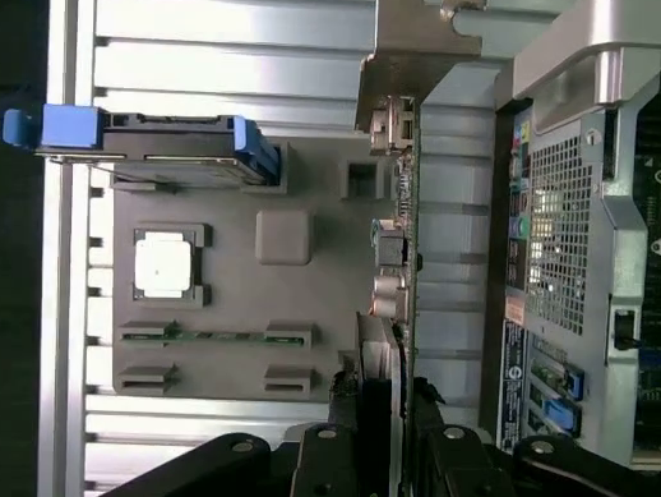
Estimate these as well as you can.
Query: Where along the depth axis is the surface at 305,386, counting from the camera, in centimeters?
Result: 38.2 cm
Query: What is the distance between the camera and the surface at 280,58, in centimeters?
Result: 40.2 cm
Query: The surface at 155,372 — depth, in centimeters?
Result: 39.2 cm
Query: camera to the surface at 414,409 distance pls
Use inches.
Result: 5.2 in
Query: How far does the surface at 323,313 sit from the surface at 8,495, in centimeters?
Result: 142.4 cm
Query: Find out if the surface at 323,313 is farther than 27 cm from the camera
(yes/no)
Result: Yes
